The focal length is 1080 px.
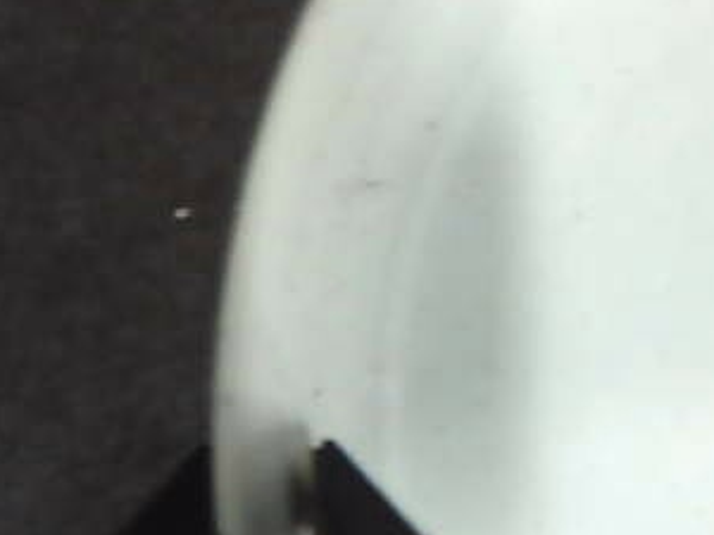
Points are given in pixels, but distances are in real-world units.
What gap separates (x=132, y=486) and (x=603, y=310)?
6.3cm

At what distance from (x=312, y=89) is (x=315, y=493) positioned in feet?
0.166

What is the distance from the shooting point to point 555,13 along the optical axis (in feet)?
0.447

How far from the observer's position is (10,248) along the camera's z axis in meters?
0.127

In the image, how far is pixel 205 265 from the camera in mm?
133

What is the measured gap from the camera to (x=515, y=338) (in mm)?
139

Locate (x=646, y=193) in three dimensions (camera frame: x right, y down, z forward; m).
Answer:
(0.037, -0.009, 0.141)

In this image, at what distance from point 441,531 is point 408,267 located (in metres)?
0.033

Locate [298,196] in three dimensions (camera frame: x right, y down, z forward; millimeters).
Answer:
(-7, -9, 132)

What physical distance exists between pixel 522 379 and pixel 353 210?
0.031 metres

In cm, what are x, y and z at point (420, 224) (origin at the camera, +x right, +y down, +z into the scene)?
(0.8, -0.5, 13.5)

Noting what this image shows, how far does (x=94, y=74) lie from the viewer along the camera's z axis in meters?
0.128

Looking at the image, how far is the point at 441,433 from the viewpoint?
0.450ft

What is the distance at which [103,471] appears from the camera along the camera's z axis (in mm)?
132

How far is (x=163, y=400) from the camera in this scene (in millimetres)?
133

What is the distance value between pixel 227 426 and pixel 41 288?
0.028 metres

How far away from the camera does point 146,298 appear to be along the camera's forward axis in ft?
0.431

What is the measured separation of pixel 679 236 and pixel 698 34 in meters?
0.026
